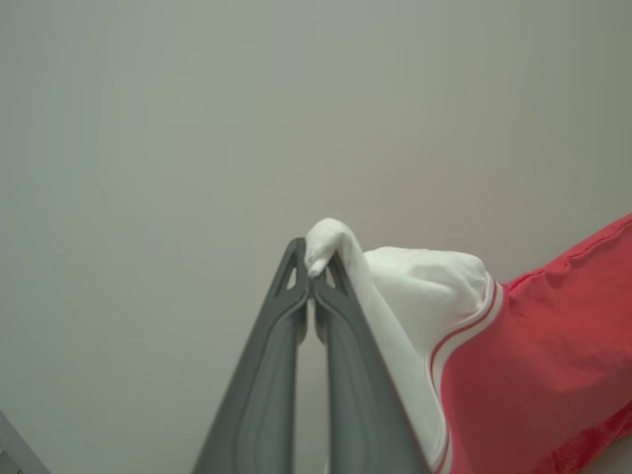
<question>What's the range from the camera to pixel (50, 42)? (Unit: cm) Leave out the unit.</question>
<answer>25.8</answer>
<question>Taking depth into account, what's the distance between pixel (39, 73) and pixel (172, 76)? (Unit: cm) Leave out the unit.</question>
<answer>12.1</answer>
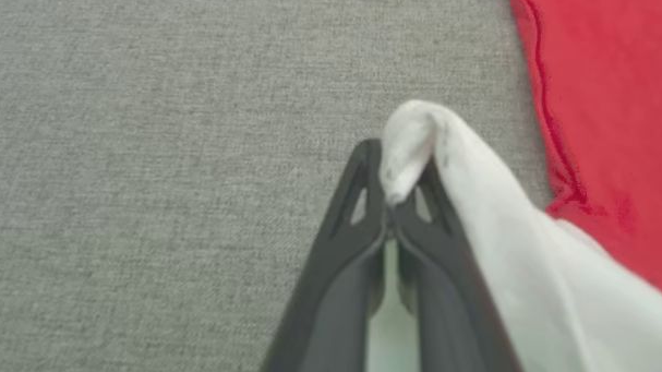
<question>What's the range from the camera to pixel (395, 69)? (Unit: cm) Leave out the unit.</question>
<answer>17.3</answer>
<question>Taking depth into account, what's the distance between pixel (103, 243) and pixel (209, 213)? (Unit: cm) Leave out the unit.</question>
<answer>3.0</answer>
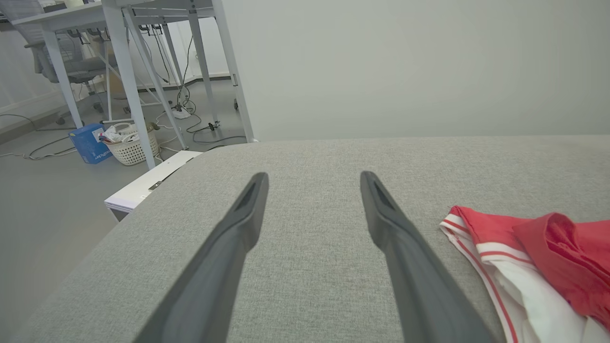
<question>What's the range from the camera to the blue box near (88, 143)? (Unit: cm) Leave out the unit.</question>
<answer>134.1</answer>
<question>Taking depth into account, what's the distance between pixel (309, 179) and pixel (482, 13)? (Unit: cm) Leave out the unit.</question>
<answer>53.2</answer>
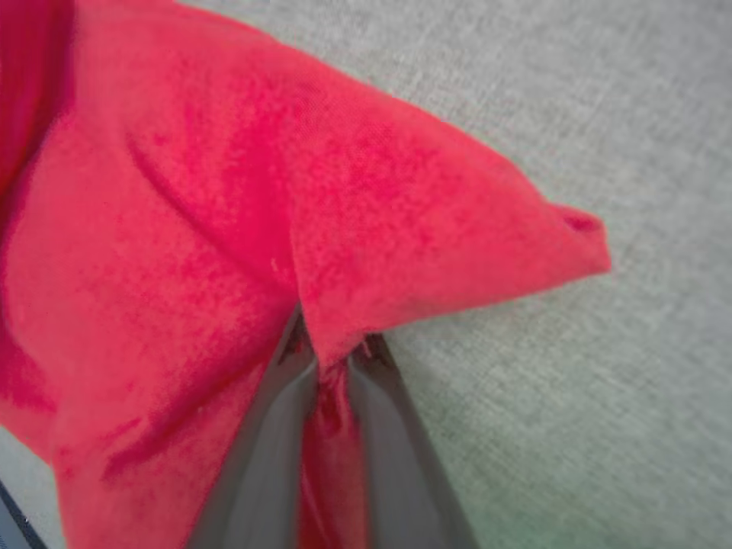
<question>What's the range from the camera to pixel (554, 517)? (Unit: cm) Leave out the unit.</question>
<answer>9.2</answer>
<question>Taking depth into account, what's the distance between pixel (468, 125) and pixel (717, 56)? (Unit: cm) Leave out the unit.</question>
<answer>5.7</answer>
